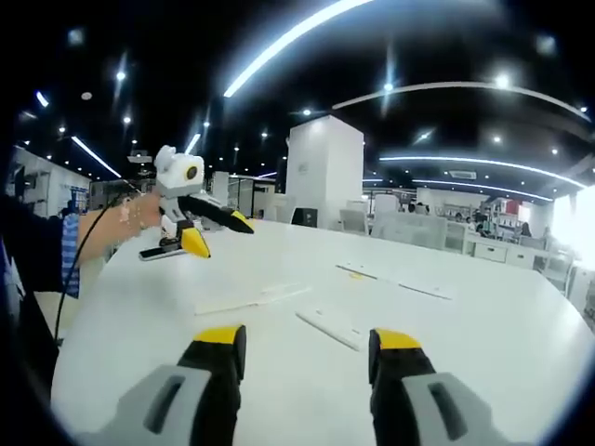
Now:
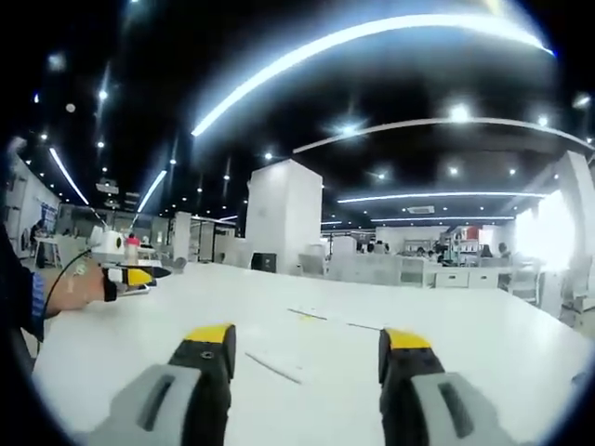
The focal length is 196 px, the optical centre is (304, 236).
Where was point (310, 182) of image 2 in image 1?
[352, 139]
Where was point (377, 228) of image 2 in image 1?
[418, 188]
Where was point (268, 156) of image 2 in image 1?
[306, 112]
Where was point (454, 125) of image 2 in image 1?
[496, 92]
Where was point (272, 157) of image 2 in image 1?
[311, 113]
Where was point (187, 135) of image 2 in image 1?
[219, 97]
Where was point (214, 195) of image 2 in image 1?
[252, 152]
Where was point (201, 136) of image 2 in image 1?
[234, 96]
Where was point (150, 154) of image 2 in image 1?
[181, 120]
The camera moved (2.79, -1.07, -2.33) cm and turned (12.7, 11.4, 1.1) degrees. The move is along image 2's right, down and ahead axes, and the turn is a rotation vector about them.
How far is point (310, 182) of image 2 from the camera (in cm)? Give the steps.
Match in image 1: (352, 139)
Lens distortion: too large to triangulate
Depth by eye ≈ 361.3 cm
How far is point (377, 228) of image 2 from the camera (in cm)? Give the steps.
Match in image 1: (418, 188)
Lens distortion: too large to triangulate
Depth by eye ≈ 549.1 cm
